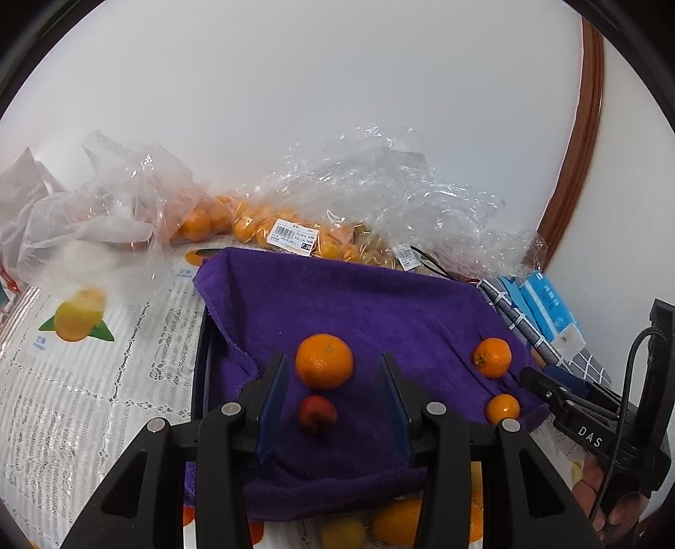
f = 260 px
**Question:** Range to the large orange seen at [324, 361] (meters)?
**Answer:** 0.167 meters

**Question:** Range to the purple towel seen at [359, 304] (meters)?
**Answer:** 0.275 meters

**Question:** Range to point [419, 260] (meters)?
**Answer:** 0.357 meters

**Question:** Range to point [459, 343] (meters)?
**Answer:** 0.264 meters

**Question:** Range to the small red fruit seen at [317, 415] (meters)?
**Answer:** 0.141 meters

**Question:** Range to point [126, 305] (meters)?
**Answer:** 0.175 meters

